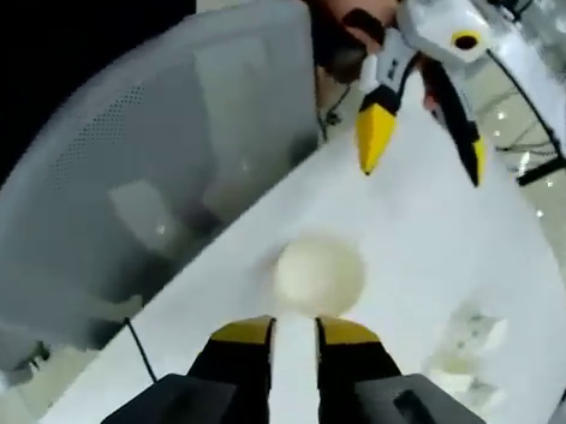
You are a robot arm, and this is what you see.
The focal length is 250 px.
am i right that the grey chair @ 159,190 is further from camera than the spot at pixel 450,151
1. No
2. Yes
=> 1
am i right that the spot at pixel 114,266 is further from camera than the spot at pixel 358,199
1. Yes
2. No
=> 2
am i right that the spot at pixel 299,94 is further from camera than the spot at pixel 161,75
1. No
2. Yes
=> 2
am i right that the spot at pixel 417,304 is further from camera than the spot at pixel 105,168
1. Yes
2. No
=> 1
